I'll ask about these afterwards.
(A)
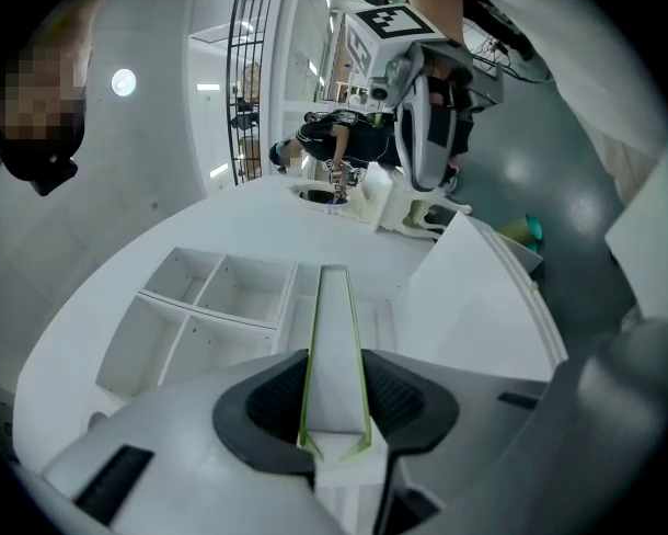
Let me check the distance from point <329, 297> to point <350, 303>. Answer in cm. 1.9
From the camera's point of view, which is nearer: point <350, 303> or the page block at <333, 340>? page block at <333, 340>
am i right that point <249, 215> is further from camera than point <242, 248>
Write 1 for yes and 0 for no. 1
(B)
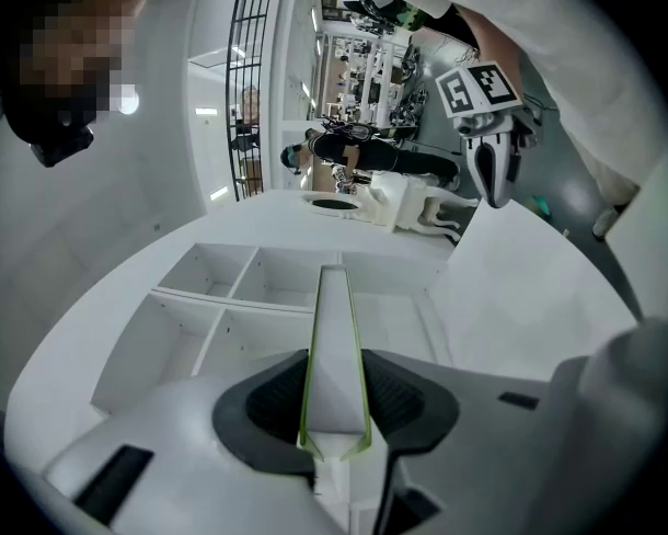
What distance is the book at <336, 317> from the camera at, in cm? 11.6
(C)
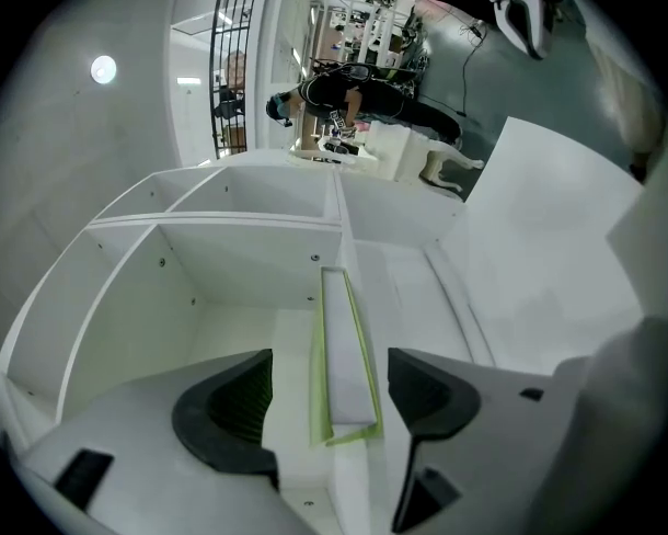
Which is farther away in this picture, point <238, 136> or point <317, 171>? point <238, 136>
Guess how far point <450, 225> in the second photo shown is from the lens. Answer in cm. 144.1
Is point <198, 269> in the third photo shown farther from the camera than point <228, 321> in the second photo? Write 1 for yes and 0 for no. 0
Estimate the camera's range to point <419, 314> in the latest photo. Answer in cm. 46.0
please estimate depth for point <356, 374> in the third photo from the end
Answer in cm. 9.2
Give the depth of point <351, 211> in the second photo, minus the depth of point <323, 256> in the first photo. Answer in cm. 46.7
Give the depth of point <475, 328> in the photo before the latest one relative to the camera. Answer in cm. 48.1
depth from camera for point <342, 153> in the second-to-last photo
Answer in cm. 120.5
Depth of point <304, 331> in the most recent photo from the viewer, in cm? 35.8
